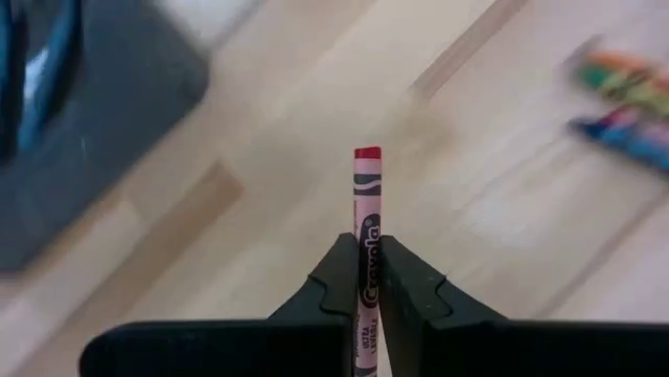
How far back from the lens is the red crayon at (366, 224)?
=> About 9.9 cm.
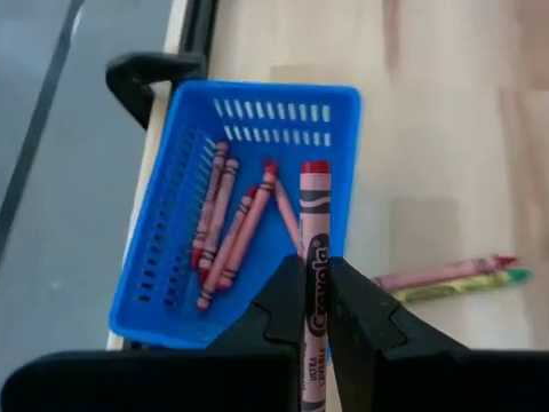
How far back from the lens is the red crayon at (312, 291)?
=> About 8.2 cm.
